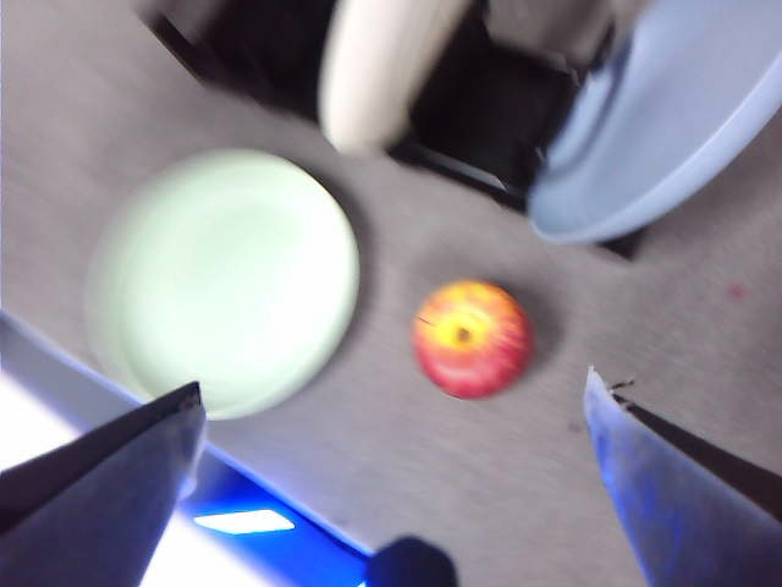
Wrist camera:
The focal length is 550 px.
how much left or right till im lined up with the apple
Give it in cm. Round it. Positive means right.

4

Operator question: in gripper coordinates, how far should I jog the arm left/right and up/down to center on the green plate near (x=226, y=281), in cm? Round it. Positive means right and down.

-13, 7

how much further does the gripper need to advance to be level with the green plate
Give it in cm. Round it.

28

